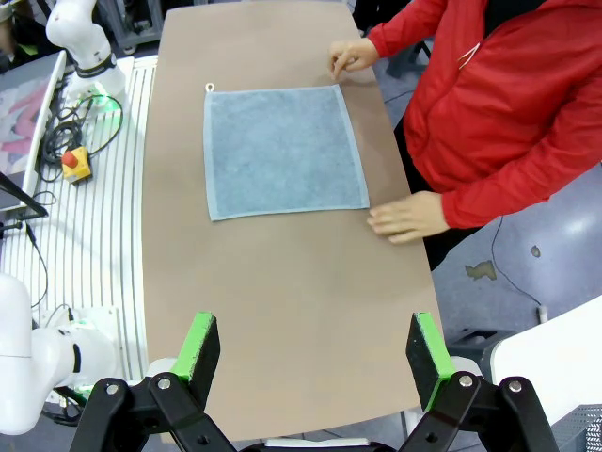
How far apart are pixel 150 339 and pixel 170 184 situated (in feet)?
1.083

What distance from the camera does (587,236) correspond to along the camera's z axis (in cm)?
191.1

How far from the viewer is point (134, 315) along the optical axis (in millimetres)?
732

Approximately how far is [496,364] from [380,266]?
14.87 inches

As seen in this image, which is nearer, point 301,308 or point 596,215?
point 301,308

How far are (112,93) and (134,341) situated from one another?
29.06 inches

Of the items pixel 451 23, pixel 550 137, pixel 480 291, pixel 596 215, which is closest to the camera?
pixel 550 137

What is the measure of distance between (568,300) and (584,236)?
1.861ft

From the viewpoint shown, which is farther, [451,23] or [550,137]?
[451,23]

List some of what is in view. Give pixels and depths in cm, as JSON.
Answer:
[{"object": "towel", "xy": [282, 151], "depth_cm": 75.4}]

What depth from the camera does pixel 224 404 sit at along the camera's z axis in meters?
0.575

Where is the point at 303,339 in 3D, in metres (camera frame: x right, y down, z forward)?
(0.000, 0.202, 0.633)

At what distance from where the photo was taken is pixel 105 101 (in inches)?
34.42

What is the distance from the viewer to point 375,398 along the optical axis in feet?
2.009

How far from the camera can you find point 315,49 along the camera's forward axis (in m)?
0.871

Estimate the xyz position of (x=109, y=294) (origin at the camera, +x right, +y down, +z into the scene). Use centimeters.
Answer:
(-47.8, 14.8, 73.7)

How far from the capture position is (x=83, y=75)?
775 millimetres

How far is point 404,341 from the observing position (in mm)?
656
